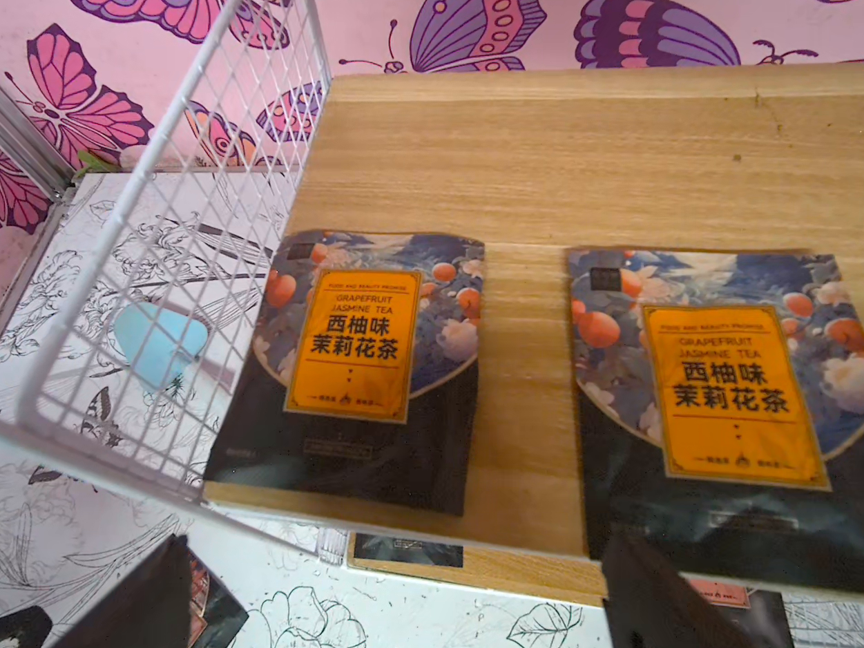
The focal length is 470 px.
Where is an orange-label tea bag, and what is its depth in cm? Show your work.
Location: (737, 431)
Edges: (721, 306), (748, 482)
Apparent size = sqrt((748 - 721)**2 + (482 - 306)**2) = 178 px
Actual size ~ 4.9 cm
Depth = focal length * actual size / apparent size = 470 * 4.9 / 178 = 12.9 cm
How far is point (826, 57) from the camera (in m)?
0.428
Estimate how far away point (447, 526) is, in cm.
12.9
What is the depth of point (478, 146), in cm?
19.7
